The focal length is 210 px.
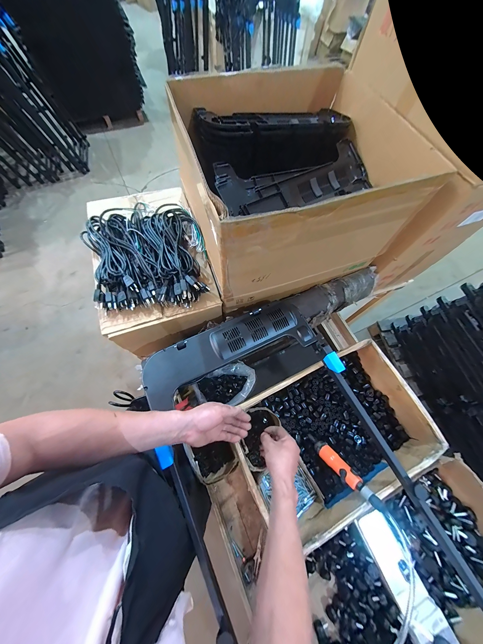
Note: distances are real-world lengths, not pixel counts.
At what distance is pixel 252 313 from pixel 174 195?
0.563m

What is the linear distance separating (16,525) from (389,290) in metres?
1.294

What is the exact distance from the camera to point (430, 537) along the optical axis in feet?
1.973

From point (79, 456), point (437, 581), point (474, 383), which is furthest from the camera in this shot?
point (474, 383)

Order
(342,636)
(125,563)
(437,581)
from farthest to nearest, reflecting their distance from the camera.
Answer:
1. (437,581)
2. (342,636)
3. (125,563)

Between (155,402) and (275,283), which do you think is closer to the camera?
(155,402)

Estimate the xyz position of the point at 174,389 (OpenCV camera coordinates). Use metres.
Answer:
(-0.171, 0.172, 0.545)

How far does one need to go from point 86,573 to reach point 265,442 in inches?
15.09

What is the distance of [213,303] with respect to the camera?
2.067ft

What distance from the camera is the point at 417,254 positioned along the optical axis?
0.740 m

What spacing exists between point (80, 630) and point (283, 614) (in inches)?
10.71

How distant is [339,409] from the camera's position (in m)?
0.711

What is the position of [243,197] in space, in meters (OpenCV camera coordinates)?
(0.004, -0.349, 0.595)

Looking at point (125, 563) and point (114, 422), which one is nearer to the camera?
point (125, 563)

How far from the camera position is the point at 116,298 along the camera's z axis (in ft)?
1.952

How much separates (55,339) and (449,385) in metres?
2.531

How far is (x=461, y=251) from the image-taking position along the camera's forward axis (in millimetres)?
1676

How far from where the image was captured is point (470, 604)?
1.750 feet

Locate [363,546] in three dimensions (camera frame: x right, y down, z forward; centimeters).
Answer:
(32.2, 59.2, 56.1)

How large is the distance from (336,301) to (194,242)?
0.517m

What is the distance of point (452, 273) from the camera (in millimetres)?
1746

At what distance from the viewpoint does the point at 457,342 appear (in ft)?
3.920

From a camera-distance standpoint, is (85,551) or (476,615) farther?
(476,615)
